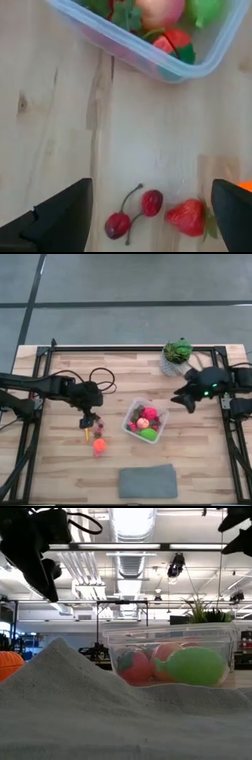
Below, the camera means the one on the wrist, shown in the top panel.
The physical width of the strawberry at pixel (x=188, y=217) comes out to 0.04 m.
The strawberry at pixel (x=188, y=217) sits 0.22 m from the camera.
